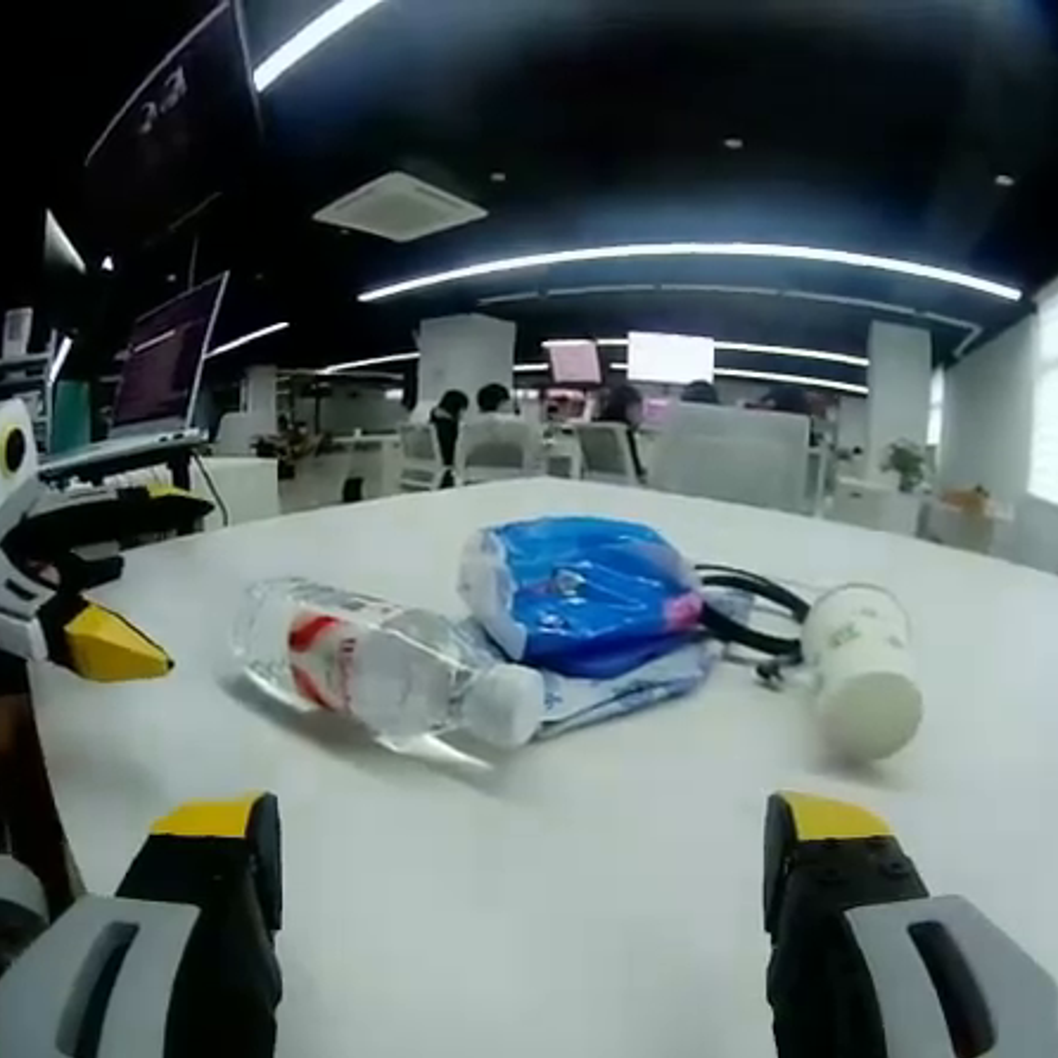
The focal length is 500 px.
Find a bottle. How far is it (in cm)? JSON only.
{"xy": [390, 665], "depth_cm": 20.2}
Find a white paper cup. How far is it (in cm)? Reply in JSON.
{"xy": [855, 639], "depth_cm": 20.3}
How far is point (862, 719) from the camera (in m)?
0.185
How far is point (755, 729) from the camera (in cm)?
23.4
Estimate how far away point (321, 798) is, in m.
0.177
